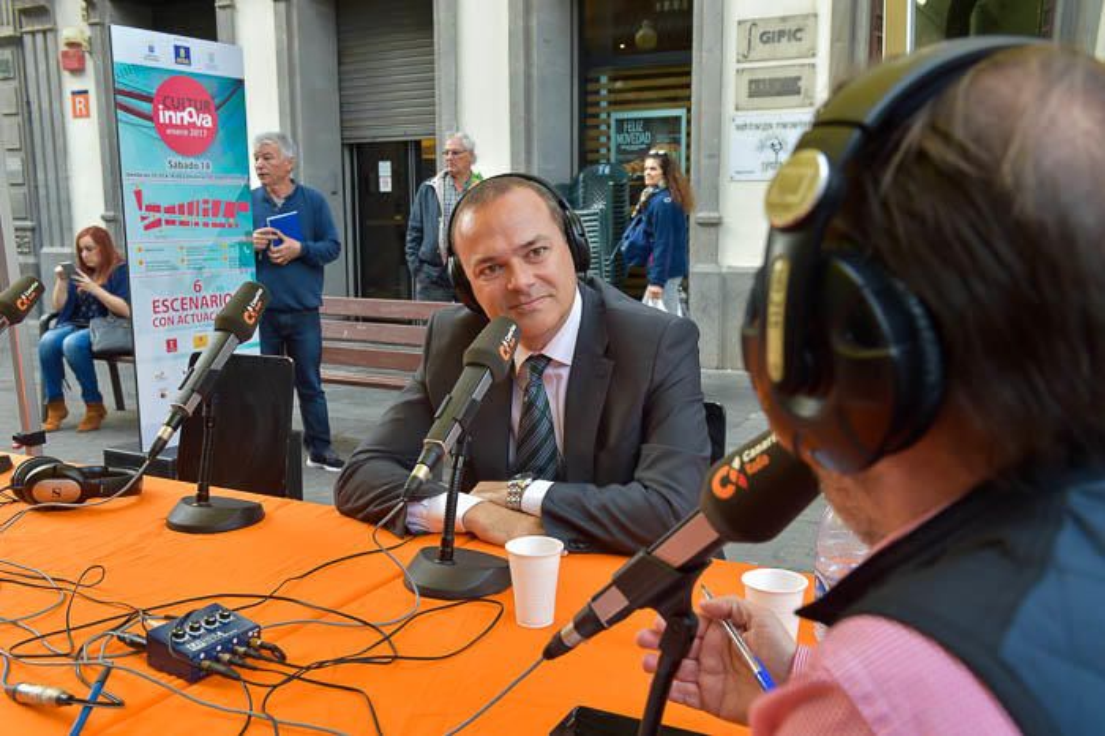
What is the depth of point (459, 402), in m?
1.631
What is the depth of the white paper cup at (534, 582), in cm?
157.1
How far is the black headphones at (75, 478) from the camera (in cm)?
233.0
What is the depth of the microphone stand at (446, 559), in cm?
174.6
